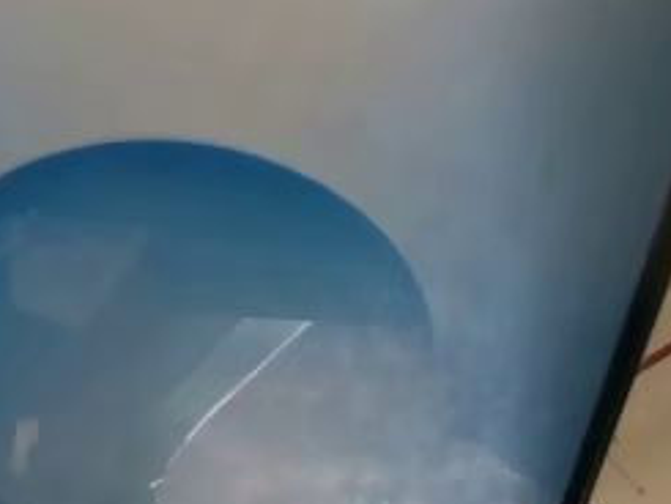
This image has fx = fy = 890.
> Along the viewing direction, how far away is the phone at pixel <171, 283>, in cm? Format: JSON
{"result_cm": 7.4}
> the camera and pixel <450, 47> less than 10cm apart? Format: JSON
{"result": true}
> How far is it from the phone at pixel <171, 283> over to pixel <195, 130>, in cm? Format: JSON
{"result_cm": 1.4}
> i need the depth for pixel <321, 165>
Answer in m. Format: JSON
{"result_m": 0.070}
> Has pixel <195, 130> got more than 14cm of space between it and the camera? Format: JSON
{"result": false}
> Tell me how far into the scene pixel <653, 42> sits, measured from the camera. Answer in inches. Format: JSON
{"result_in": 2.6}
